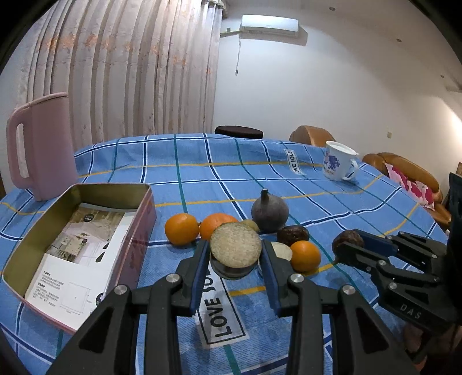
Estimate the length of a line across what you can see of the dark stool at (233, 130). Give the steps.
True span: about 58.7 cm
Endpoints: (215, 129), (263, 133)
Span in pixels = sqrt((263 - 215)^2 + (133 - 129)^2) = 48 px
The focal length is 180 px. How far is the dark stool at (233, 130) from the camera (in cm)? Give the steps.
Distance = focal length * true span / span in pixels = 180 * 58.7 / 48 = 220.1 cm
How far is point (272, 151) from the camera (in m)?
0.461
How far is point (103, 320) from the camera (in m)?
0.044
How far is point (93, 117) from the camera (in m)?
0.761
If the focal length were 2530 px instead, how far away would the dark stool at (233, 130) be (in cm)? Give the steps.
Distance = focal length * true span / span in pixels = 2530 * 58.7 / 48 = 3094.0 cm
